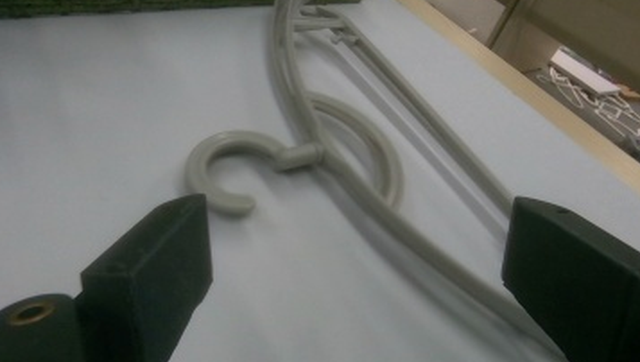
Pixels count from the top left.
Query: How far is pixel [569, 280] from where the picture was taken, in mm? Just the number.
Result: 78
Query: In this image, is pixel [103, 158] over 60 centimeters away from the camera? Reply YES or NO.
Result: NO
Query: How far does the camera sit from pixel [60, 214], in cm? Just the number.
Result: 20.6
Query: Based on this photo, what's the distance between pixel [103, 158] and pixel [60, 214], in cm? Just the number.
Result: 4.4
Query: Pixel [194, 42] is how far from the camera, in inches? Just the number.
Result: 13.4
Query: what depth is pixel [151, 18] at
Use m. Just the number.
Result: 0.352
